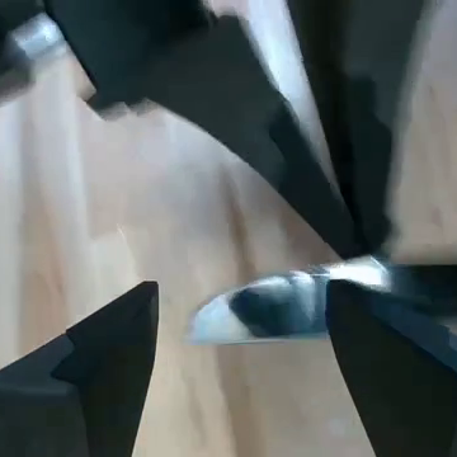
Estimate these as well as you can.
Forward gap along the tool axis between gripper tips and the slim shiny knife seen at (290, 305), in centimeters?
0.8 centimeters
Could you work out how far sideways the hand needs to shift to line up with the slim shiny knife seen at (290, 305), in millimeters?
13 millimeters right
